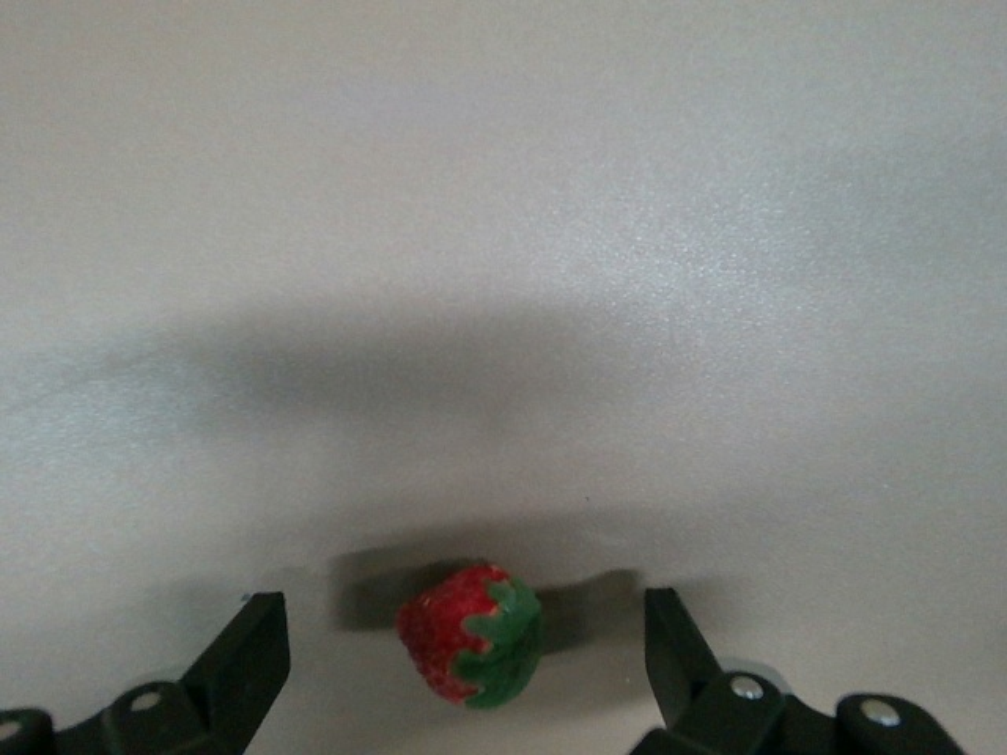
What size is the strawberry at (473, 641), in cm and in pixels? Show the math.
True span ≈ 3.2 cm
Edges: (420, 673), (539, 602)
Span in pixels = √((539 - 420)² + (673 - 602)²) = 139 px
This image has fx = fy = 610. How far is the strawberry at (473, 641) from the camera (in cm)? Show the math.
Depth = focal length · true span / span in pixels = 610 · 3.2 / 139 = 14.0 cm
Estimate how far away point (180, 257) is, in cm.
15.3
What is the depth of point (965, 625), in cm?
15.7
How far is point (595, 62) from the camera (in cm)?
14.6
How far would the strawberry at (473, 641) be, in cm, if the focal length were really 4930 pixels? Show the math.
Depth = focal length · true span / span in pixels = 4930 · 3.2 / 139 = 113.5 cm
